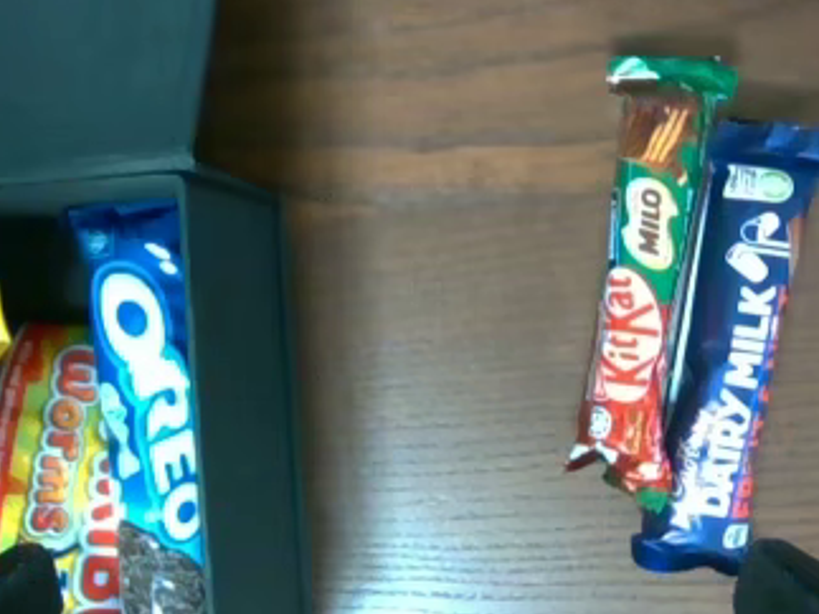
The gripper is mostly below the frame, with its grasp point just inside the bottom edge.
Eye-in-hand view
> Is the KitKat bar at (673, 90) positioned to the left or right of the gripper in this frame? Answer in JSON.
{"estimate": "right"}
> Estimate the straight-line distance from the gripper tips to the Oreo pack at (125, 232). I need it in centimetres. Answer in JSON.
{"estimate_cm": 20.0}
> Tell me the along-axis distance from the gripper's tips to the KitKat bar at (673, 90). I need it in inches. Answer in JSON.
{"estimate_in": 7.4}
